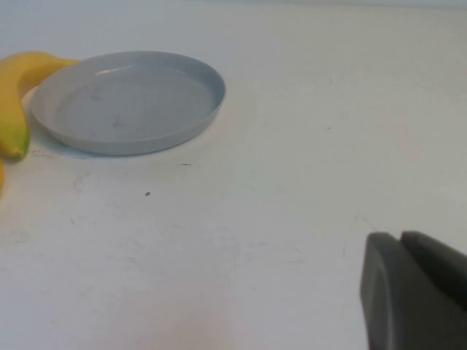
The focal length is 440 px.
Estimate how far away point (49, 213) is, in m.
0.33
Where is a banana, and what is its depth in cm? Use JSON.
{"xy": [23, 69], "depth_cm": 43.9}
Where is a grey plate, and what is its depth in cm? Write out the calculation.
Position in the image: (139, 102)
Opposite edges: (31, 103), (220, 103)
Size in the image = 220 − 31 = 189 px
Real size ≈ 17.7 cm
Distance from the camera = focal length × real size ÷ size in the image = 440 × 17.7 ÷ 189 = 41.2 cm
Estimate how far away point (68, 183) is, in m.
0.36
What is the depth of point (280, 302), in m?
0.27
